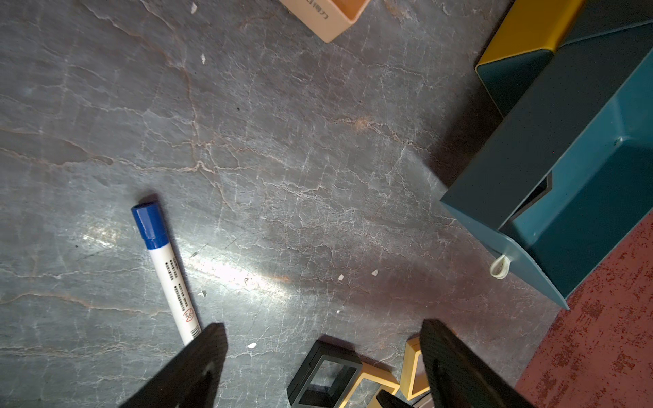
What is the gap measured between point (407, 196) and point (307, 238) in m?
0.133

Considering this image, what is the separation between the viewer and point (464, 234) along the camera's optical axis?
340 mm

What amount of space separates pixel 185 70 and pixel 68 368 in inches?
9.32

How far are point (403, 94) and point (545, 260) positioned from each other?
0.258 m

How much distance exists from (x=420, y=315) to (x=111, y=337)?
363mm

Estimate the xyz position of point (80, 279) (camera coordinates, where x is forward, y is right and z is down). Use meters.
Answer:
(0.170, -0.182, 0.054)

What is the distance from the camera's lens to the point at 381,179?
0.841 ft

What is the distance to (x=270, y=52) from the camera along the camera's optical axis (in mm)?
184

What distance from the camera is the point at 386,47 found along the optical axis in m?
0.222

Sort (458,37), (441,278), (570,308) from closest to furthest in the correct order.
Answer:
(458,37)
(441,278)
(570,308)

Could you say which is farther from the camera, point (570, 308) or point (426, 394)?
point (570, 308)

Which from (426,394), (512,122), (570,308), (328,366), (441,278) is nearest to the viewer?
(512,122)

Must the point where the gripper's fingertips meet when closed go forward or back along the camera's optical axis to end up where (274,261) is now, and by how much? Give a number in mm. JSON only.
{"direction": "forward", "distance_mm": 135}

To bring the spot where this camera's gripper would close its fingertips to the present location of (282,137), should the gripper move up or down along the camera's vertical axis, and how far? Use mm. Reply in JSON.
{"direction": "up", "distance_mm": 104}

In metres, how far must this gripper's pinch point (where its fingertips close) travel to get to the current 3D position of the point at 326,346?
0.216

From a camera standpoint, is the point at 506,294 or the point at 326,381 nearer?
the point at 326,381

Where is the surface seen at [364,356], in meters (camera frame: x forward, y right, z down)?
(0.320, 0.056, 0.202)

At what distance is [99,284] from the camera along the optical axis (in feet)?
0.575

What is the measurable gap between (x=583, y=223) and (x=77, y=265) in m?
0.495

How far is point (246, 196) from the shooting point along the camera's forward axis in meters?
0.203

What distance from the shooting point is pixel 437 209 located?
0.305 metres

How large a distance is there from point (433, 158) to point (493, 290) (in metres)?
0.297

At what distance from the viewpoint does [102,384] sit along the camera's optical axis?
7.61 inches

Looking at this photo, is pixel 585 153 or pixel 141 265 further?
pixel 585 153

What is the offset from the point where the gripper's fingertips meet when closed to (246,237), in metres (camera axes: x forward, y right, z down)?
(0.117, -0.072, -0.020)

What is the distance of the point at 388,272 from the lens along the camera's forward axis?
0.297 meters

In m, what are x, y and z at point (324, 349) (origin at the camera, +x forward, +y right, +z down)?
(0.274, 0.001, 0.165)
